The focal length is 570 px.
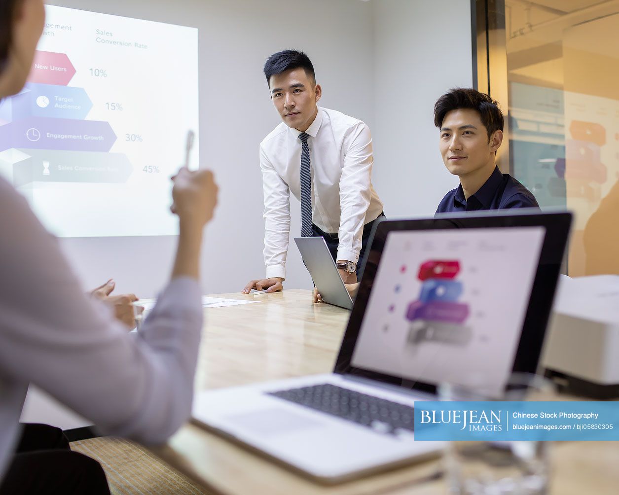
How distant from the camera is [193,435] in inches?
26.9

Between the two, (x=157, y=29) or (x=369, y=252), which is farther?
(x=157, y=29)

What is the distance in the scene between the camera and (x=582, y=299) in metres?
0.80

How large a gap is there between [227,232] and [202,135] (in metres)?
0.65

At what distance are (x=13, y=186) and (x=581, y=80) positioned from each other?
310 cm

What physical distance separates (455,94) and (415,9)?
2.03 metres

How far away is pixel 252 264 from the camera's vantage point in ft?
12.5

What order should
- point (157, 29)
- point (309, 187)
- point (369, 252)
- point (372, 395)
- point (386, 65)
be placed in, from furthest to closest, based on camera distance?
point (386, 65) > point (157, 29) > point (309, 187) > point (369, 252) > point (372, 395)

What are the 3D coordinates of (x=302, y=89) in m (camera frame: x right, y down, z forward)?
(-0.04, -0.77, 2.78)

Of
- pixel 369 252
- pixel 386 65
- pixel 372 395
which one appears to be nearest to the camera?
pixel 372 395

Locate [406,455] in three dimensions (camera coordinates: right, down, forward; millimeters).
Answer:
(95, 204, 556)

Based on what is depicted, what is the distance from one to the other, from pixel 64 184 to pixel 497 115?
7.39 feet

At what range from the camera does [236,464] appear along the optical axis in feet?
1.93

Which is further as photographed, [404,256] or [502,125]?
[502,125]

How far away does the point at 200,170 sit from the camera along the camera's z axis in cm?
79

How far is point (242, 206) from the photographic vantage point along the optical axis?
380cm

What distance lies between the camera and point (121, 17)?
3.29m

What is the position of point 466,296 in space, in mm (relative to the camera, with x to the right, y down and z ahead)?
(204, 63, 739)

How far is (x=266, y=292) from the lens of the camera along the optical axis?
2.41 metres

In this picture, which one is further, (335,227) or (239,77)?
(239,77)

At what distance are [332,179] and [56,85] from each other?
158cm

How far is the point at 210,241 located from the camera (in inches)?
145

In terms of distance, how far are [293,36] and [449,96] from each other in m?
2.04
